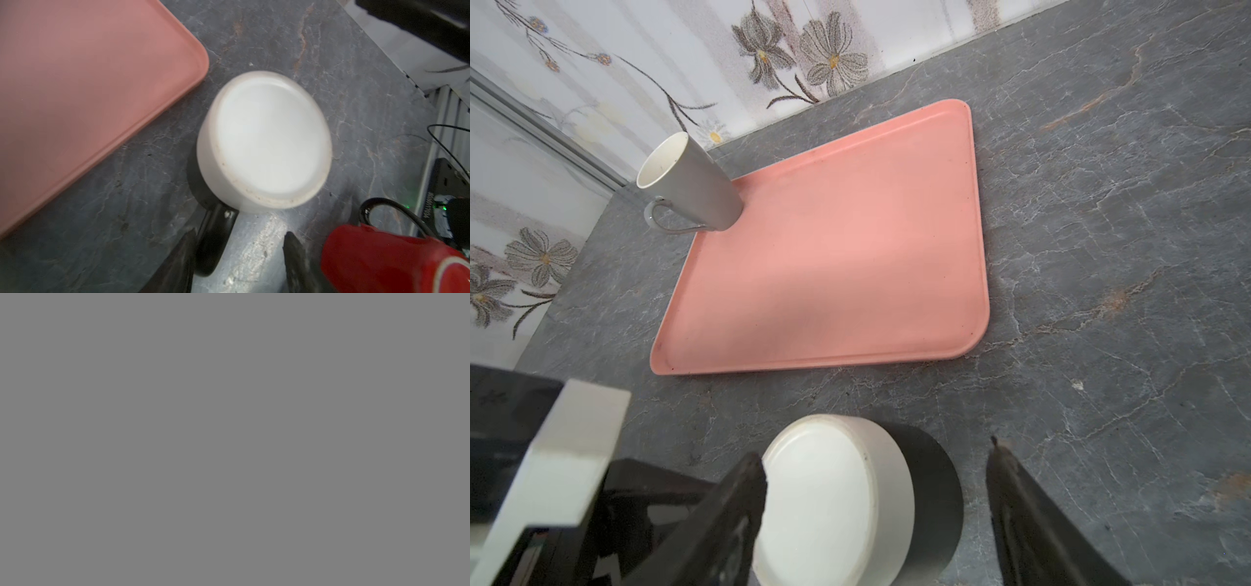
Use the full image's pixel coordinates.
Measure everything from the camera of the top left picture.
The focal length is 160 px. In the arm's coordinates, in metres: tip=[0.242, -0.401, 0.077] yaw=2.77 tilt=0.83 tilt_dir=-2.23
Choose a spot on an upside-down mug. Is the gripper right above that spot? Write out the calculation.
Upside-down mug: at (267, 137)
Going straight down, the gripper lands at: (234, 236)
Error right in the picture ≈ 0.005 m
Error up in the picture ≈ 0.047 m
Picture right, in the arm's axes = (cos(yaw), sin(yaw)) = (cos(2.77), sin(2.77)) = (-0.932, 0.363)
Picture up, in the arm's axes = (-sin(yaw), cos(yaw)) = (-0.363, -0.932)
Move = error right × picture right + error up × picture up = 0.005 × (-0.932, 0.363) + 0.047 × (-0.363, -0.932) = (-0.022, -0.042) m
New position = tip + move = (0.242, -0.401) + (-0.022, -0.042) = (0.220, -0.443) m
Length of the move = √((-0.022)² + (-0.042)²) = 0.047 m
Lined up (within 0.02 m)? 0.047 ≥ 0.02, so no
